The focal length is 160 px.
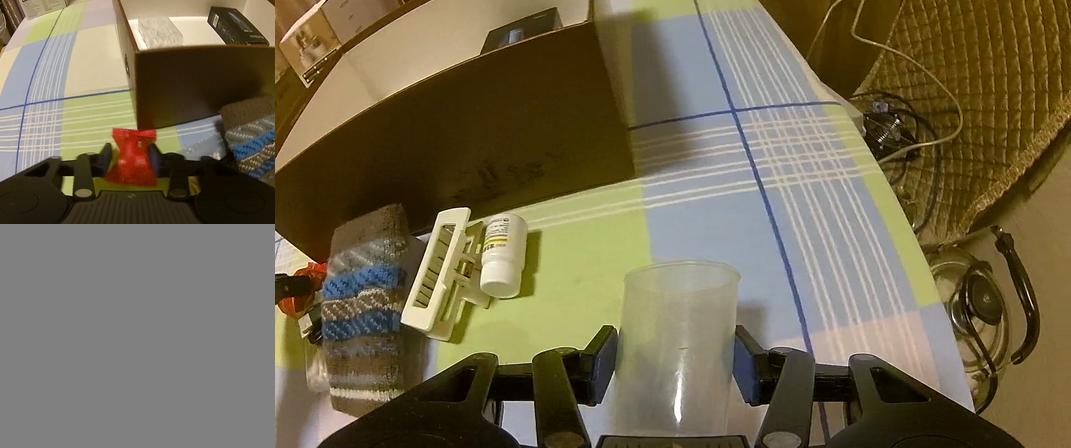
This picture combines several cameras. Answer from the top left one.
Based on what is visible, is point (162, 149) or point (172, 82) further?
point (162, 149)

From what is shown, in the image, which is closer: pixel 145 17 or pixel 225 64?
pixel 225 64

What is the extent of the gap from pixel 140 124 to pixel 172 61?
0.288 feet

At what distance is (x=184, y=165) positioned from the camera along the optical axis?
3.43 inches

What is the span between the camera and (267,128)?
136 mm

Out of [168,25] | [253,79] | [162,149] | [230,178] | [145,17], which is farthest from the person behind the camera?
[145,17]

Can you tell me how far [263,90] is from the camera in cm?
16.5

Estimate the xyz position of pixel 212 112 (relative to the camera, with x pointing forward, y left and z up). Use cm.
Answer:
(18.4, -9.1, -0.1)

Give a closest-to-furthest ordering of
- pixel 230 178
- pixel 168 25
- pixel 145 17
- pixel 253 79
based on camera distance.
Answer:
pixel 230 178 < pixel 253 79 < pixel 168 25 < pixel 145 17

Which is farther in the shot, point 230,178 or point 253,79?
point 253,79

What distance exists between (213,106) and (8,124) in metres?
0.29

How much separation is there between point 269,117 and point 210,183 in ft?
0.46

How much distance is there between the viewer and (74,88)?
0.22m

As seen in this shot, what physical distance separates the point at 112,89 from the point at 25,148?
14.7cm

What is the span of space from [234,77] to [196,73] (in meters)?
0.04

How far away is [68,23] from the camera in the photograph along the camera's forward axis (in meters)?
0.31

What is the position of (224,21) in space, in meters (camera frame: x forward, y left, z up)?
(0.244, -0.170, 0.171)

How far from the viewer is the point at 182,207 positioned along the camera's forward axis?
2.08 inches

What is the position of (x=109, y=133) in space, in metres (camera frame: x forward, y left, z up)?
(0.192, 0.034, -0.025)

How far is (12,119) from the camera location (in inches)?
7.82

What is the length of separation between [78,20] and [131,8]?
0.430ft

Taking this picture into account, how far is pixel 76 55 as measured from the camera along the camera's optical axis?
25.6 centimetres

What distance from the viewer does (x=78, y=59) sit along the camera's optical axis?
251 millimetres
